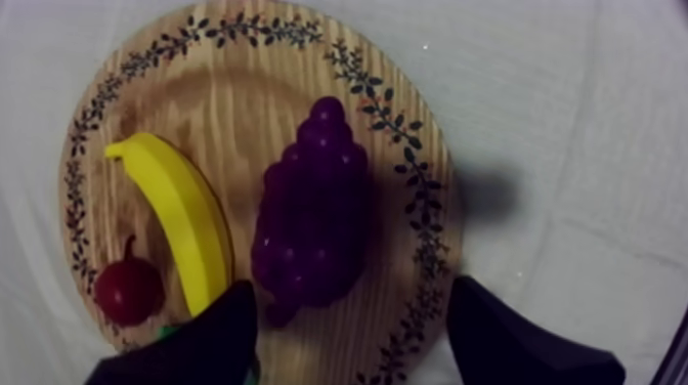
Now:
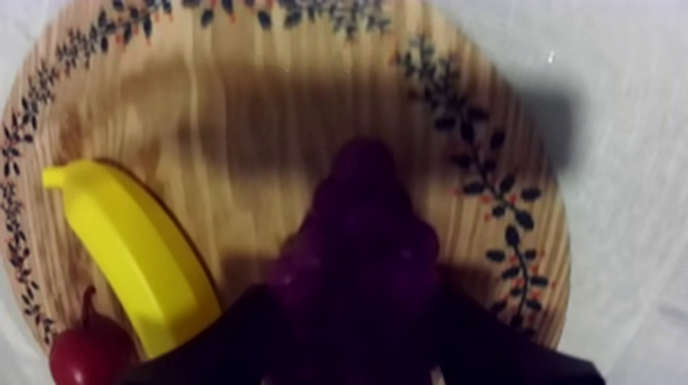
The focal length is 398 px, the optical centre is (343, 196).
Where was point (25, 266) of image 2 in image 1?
[79, 226]
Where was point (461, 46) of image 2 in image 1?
[361, 44]
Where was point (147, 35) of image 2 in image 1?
[184, 54]
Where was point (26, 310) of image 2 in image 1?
[74, 266]
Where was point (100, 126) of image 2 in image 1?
[150, 115]
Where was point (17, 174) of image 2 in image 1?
[83, 154]
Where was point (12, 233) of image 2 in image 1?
[72, 201]
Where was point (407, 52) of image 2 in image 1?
[332, 51]
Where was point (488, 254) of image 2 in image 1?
[395, 168]
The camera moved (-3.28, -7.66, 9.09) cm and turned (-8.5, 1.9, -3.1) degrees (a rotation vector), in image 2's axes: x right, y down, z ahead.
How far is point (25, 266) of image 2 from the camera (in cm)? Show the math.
In image 1: (79, 226)
Lens distortion: too large to triangulate
Depth: about 20.2 cm
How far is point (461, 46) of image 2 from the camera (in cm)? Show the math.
In image 1: (361, 44)
Lens distortion: too large to triangulate
Depth: about 13.4 cm
